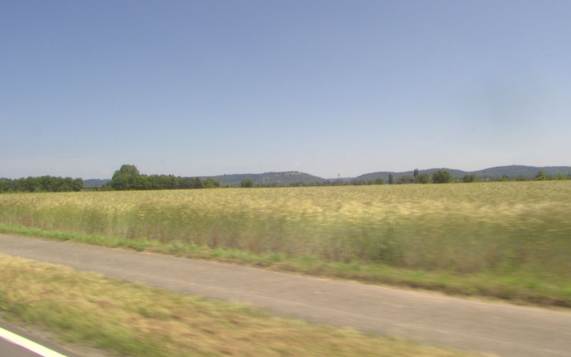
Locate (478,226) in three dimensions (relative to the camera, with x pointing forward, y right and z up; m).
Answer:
(8.93, 4.01, -0.94)

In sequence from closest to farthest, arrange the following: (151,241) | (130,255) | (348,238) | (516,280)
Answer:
1. (516,280)
2. (348,238)
3. (130,255)
4. (151,241)

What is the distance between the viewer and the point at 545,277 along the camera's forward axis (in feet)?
22.7

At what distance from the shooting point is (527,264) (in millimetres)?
7898

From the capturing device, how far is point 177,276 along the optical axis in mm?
8407

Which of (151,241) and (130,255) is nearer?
(130,255)

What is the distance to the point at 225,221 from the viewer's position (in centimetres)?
1379

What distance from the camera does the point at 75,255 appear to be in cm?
1163

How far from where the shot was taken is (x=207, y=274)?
8.67m

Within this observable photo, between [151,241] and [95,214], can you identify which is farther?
[95,214]

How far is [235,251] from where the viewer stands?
35.3 feet

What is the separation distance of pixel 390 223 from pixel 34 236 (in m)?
13.6

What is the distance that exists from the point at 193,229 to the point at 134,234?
337 centimetres

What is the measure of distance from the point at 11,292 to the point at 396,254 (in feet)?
23.3

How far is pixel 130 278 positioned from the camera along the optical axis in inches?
325

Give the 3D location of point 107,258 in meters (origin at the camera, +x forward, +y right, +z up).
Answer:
(10.88, -4.30, -1.88)

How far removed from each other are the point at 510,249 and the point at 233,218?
8.01 metres

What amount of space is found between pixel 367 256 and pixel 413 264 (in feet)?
3.80

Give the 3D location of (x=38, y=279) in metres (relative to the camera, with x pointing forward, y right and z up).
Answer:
(7.84, -4.26, -1.69)

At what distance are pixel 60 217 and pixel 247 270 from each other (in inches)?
548

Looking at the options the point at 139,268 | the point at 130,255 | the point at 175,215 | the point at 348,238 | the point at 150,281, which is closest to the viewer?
the point at 150,281

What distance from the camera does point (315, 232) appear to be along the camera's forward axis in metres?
11.4
